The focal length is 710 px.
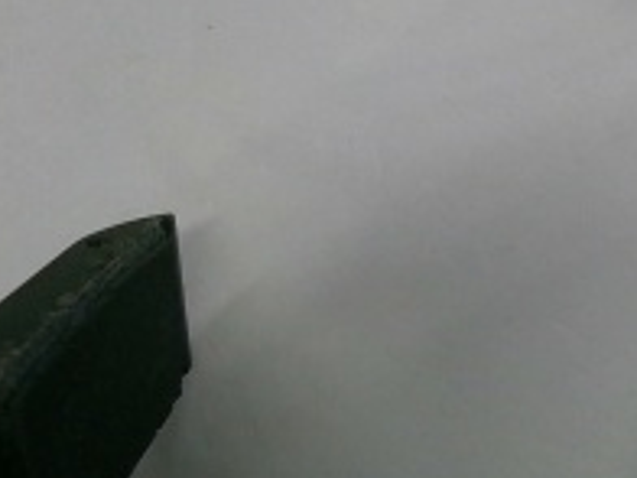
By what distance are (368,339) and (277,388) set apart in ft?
0.043

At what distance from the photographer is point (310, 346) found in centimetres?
9.4

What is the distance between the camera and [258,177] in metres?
0.106

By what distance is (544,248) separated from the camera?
0.309 ft

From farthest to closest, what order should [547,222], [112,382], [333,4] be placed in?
[333,4], [547,222], [112,382]

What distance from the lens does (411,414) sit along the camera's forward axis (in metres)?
0.088

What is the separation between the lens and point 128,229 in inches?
3.43

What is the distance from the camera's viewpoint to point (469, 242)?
0.096 meters

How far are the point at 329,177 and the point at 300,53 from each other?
0.98 inches

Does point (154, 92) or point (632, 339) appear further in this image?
point (154, 92)

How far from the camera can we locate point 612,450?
8.6 centimetres

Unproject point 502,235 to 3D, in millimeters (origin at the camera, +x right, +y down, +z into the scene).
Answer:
(26, 0, 96)

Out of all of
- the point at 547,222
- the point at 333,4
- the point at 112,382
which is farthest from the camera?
the point at 333,4

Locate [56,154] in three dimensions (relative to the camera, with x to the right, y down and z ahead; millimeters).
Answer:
(-39, -13, 112)

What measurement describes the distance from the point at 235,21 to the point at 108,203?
0.146 ft

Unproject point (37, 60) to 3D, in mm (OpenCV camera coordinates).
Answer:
(-46, -30, 122)

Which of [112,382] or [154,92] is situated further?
[154,92]

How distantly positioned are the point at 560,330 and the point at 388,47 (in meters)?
0.054

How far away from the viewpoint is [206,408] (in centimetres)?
9.3

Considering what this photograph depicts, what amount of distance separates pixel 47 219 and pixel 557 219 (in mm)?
73

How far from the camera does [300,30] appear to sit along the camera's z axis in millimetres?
119

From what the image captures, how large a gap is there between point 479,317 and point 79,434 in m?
0.049

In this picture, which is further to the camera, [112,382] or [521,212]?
[521,212]
